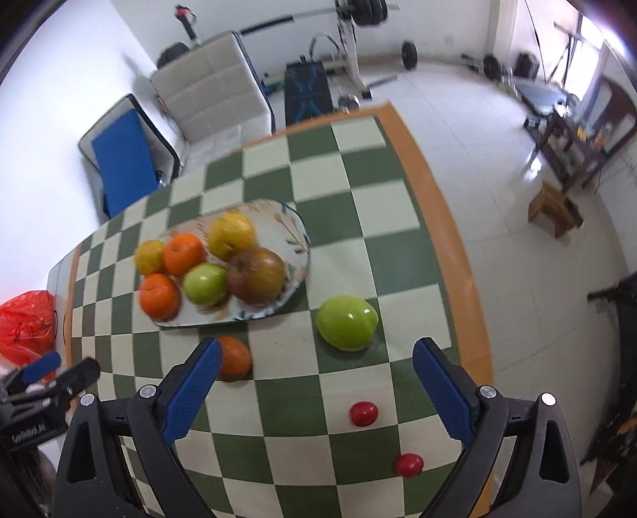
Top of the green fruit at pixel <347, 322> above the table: 4cm
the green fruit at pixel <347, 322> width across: 6cm
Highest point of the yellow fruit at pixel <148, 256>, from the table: 6cm
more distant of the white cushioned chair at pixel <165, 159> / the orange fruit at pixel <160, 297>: The white cushioned chair
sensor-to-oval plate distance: 30cm
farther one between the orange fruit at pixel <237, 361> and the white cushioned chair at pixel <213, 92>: The white cushioned chair
